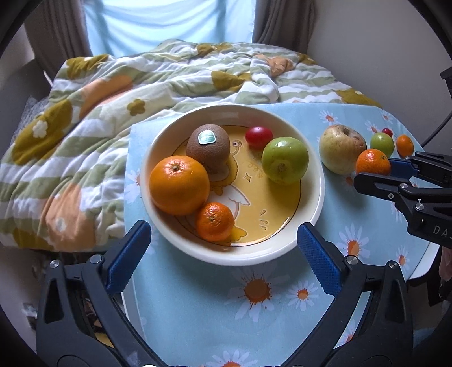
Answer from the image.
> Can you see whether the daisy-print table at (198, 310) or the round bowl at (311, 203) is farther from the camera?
the round bowl
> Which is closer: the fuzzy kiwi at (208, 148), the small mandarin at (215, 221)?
the small mandarin
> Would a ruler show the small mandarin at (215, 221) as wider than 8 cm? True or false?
false
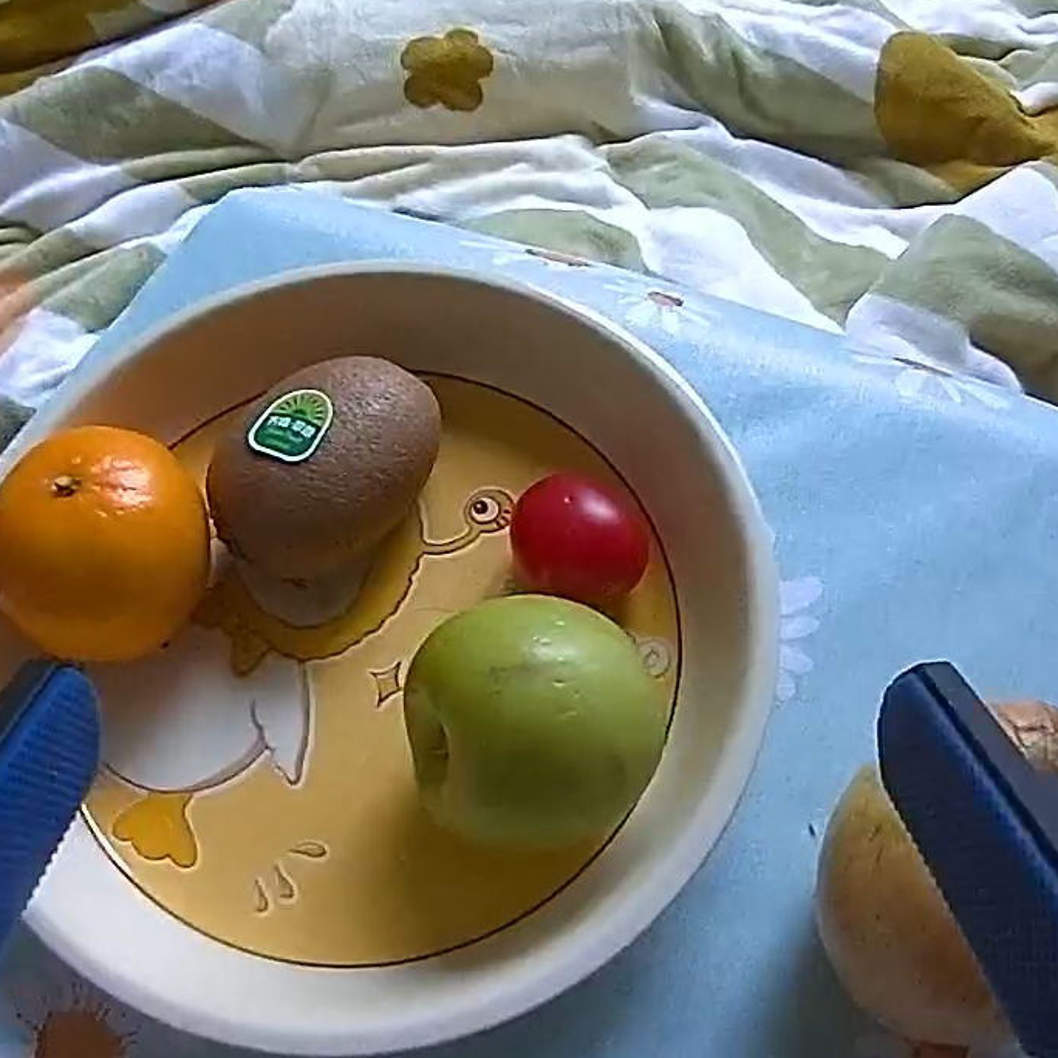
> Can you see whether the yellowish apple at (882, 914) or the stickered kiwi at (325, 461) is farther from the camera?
the stickered kiwi
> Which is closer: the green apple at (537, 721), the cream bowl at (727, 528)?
the green apple
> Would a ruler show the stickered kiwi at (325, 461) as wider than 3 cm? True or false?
true
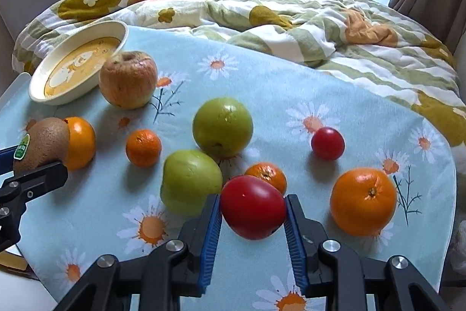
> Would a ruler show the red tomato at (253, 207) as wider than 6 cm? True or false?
false
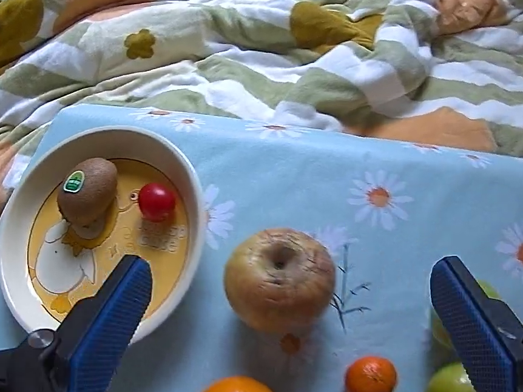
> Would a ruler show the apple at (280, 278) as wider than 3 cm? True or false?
true
